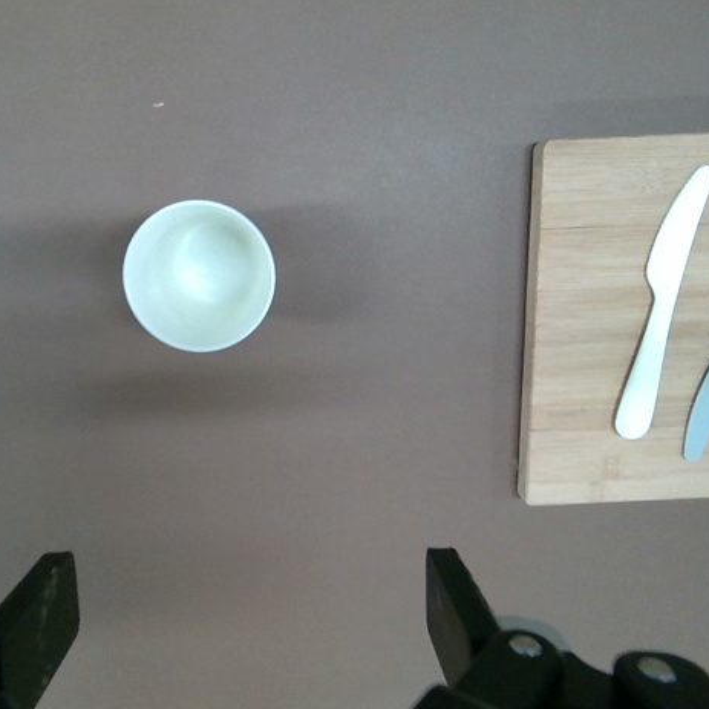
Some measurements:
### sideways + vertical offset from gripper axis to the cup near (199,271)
You'd go 44 mm left and 80 mm up.

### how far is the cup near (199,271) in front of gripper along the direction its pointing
221 mm along the approach axis.

